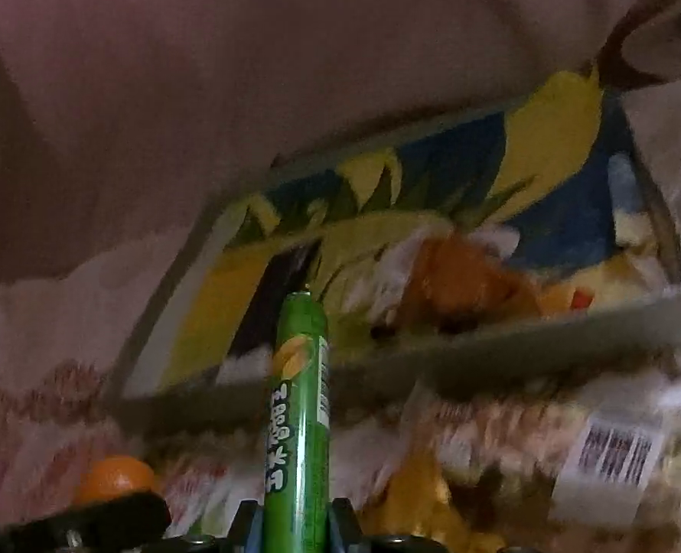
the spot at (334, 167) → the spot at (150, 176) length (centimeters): 31.4
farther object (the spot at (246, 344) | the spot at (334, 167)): spot at (334, 167)
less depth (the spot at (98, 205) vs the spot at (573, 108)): spot at (573, 108)
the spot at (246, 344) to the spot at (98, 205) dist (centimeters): 48.7
